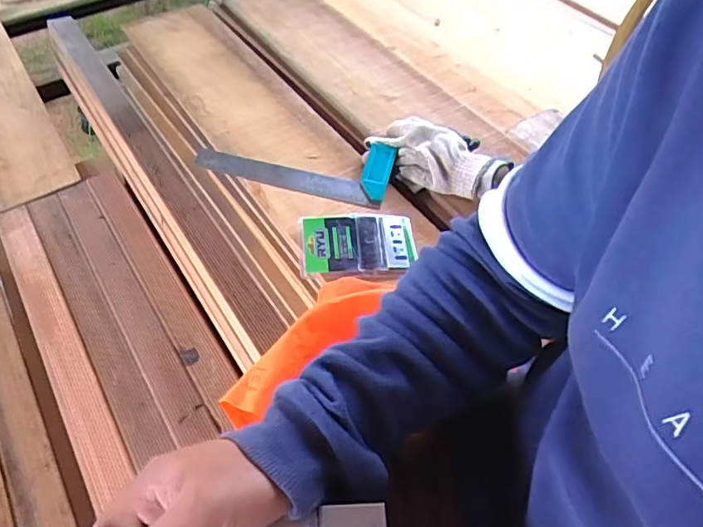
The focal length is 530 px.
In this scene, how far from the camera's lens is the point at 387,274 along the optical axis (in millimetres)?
705

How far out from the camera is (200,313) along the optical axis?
1.016 meters

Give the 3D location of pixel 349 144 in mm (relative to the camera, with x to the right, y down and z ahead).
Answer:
(-5, -198, 877)

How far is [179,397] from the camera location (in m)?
0.887

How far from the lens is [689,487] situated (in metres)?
0.213

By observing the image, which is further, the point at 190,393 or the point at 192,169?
the point at 192,169

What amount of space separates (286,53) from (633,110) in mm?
945

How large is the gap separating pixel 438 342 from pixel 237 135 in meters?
0.649

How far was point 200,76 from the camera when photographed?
997 millimetres

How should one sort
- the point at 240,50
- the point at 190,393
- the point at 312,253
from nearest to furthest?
the point at 312,253
the point at 190,393
the point at 240,50

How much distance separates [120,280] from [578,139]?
0.958 m

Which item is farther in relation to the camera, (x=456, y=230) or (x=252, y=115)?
(x=252, y=115)

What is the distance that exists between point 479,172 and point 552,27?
2.398 ft

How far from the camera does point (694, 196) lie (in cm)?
22.4

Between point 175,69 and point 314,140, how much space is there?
0.367 metres

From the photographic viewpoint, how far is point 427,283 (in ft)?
1.255

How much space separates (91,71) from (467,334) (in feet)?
4.763

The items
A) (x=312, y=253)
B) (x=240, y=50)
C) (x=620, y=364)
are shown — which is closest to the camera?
(x=620, y=364)

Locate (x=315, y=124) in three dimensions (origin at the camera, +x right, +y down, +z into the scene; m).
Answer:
(-0.063, -0.239, 0.902)

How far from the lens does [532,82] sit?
1251mm

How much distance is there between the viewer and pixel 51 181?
1.265 m

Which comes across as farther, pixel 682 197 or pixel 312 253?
pixel 312 253

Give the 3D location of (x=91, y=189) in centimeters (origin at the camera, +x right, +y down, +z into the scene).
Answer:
(-63.2, -18.1, 123.3)
